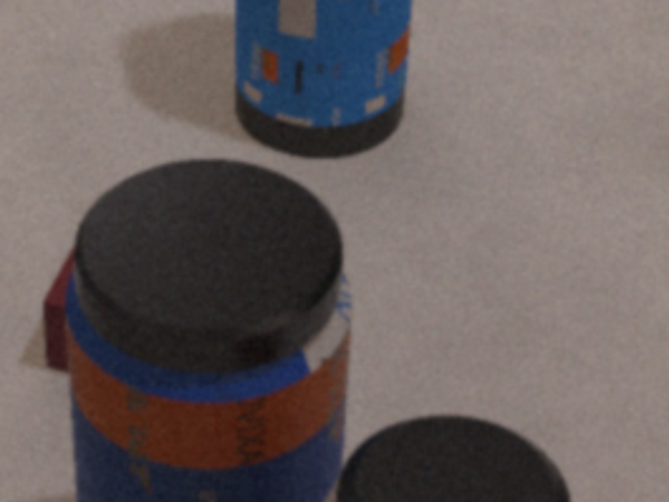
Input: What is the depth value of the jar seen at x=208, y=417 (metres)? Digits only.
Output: 0.562
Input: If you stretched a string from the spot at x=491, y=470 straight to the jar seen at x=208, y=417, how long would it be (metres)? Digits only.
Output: 0.075
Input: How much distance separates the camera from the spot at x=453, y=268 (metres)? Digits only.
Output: 0.774
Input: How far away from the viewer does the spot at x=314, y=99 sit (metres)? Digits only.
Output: 0.795
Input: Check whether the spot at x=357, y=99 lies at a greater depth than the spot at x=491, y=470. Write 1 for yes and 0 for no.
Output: 1
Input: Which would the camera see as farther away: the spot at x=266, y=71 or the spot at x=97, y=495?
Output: spot at x=266, y=71
